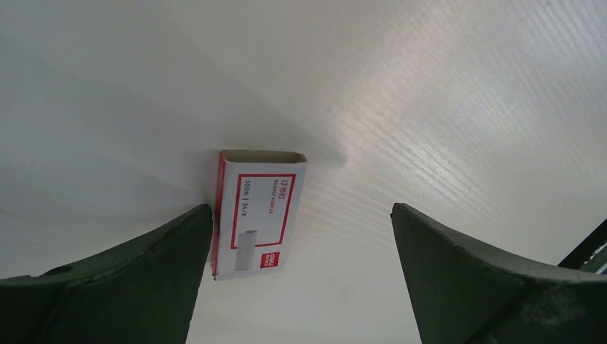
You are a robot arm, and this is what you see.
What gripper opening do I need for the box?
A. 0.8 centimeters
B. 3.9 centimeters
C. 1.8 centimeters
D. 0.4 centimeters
B
